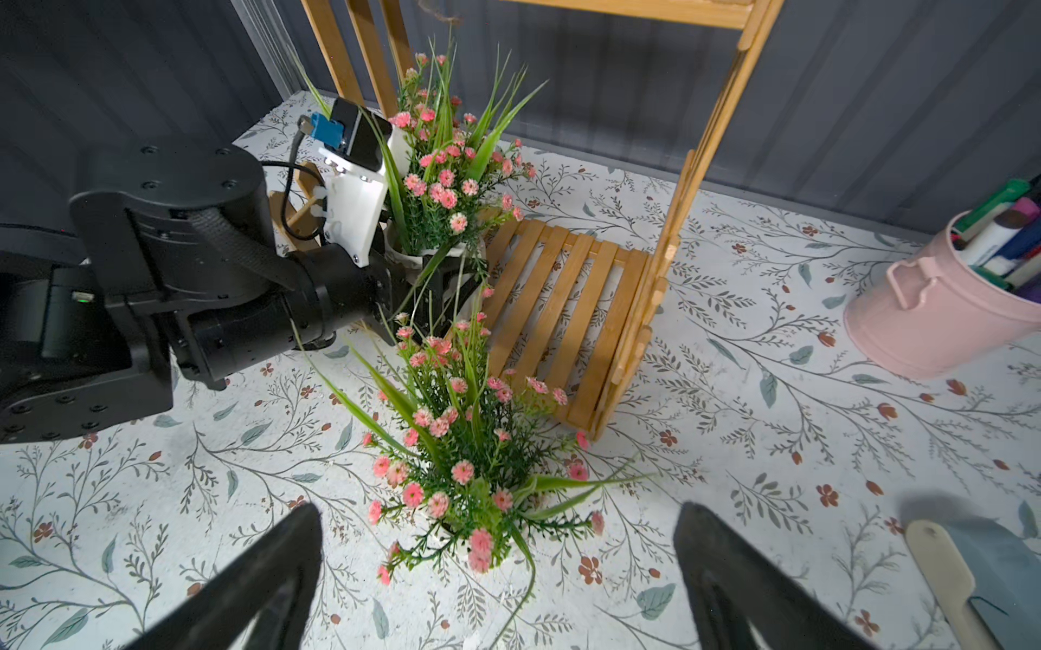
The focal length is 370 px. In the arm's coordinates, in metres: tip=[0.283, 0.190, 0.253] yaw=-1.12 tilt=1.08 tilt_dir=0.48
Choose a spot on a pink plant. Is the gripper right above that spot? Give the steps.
Pink plant: at (464, 468)
Where the gripper would land: (526, 573)
Offset right in the picture: about -0.026 m
Offset up in the picture: about 0.034 m
Picture right, in the arm's axes = (cos(yaw), sin(yaw)) = (cos(-1.12), sin(-1.12)) = (0.436, -0.900)
Picture up, in the arm's axes = (-sin(yaw), cos(yaw)) = (0.900, 0.436)
Move = offset right * picture right + offset up * picture up = -0.026 * (0.436, -0.900) + 0.034 * (0.900, 0.436) = (0.019, 0.038) m
Target = tip + move = (0.283, 0.190) + (0.019, 0.038) = (0.302, 0.228) m
Length of the move = sqrt(0.019^2 + 0.038^2) = 0.042 m
Lined up (within 0.02 m)? 0.042 >= 0.02, so no
